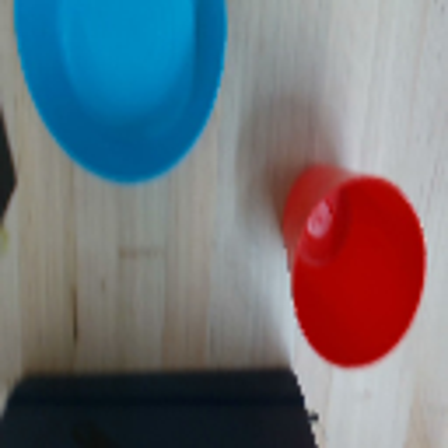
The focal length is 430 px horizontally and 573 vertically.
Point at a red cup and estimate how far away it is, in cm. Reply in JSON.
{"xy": [358, 264], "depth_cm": 27.2}
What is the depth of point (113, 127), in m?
0.27
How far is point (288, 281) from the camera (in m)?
0.29
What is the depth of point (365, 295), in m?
0.26
